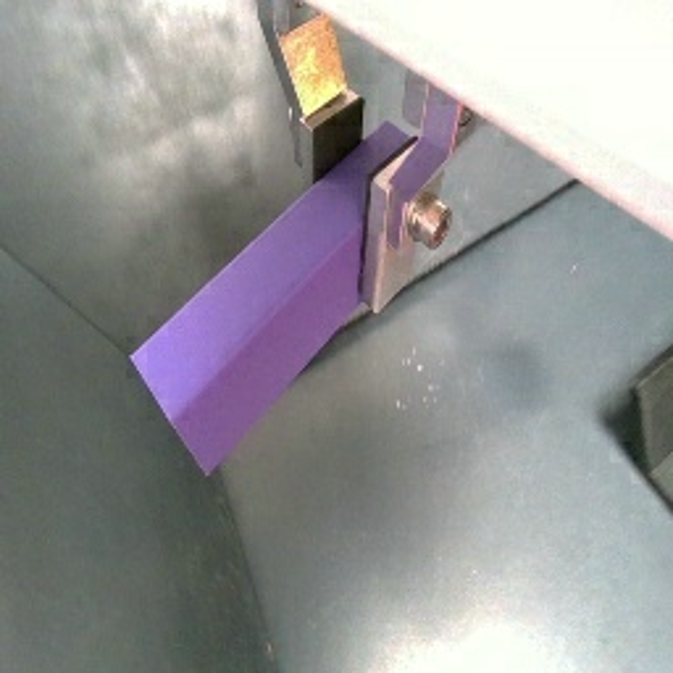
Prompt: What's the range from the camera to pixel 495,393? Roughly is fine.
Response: Roughly 25 cm

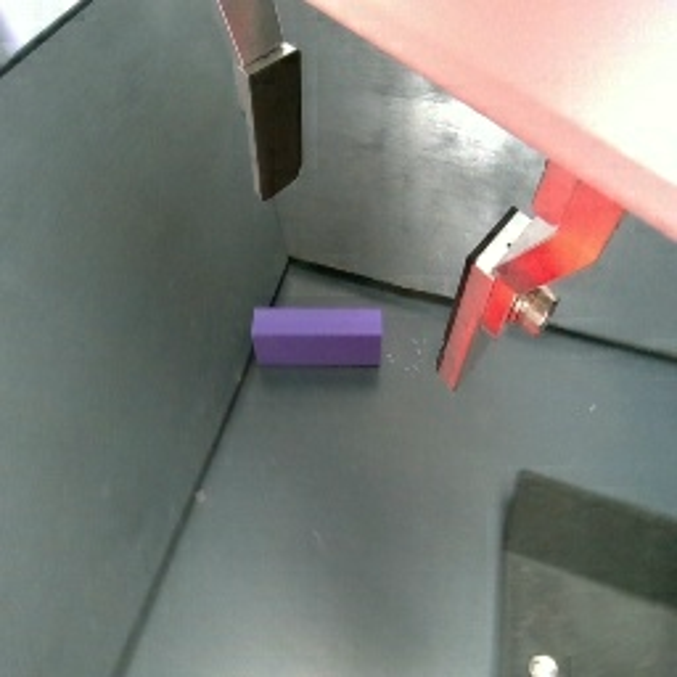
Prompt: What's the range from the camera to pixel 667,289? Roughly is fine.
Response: Roughly 32 cm

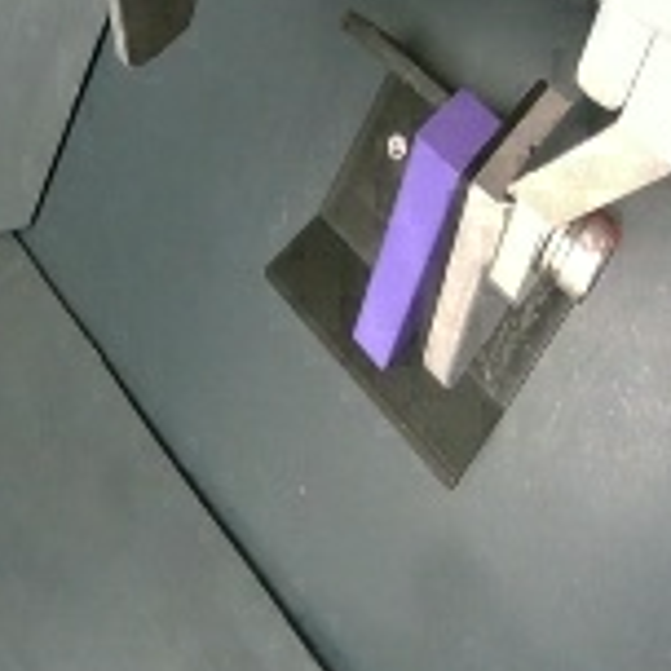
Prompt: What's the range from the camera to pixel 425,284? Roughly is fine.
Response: Roughly 30 cm

